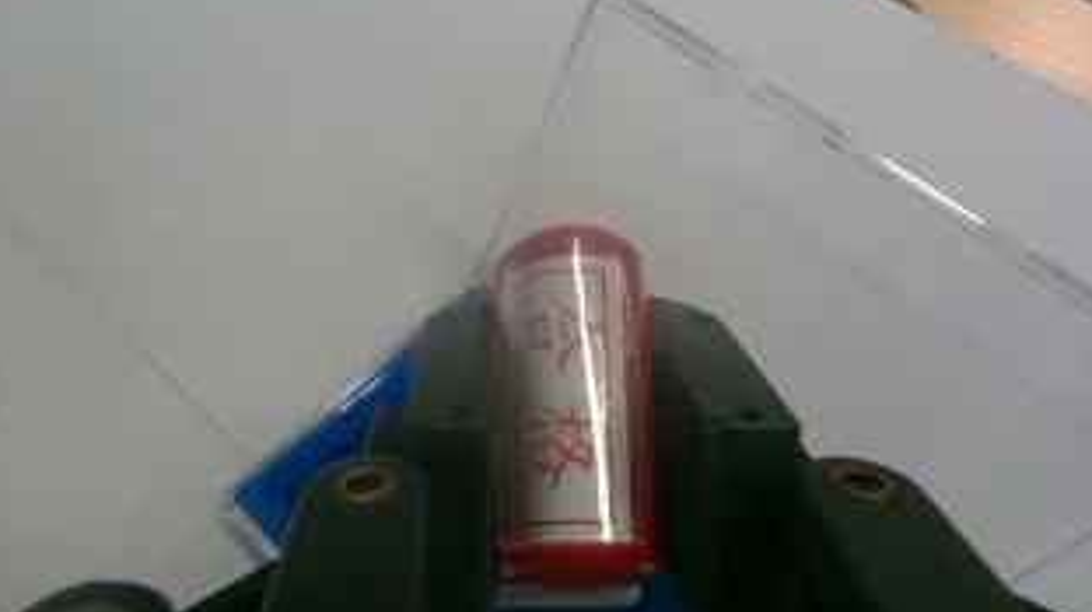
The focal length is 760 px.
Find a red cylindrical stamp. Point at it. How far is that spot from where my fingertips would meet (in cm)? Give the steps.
Where the fingertips would meet: at (558, 379), depth ≈ 11.2 cm
Red cylindrical stamp: at (575, 435), depth ≈ 9.1 cm
Forward = object depth − fingertip depth = 9.1 − 11.2 = -2.1 cm
Right of the fingertips ≈ 0.0 cm
Down from the fingertips ≈ 0.5 cm
Distance = √(forward² + right² + down²) = √((-2.1)² + 0.0² + 0.5²) = 2.2 cm
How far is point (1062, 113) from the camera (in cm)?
28.0
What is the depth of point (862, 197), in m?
0.250
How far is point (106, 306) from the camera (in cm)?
21.3
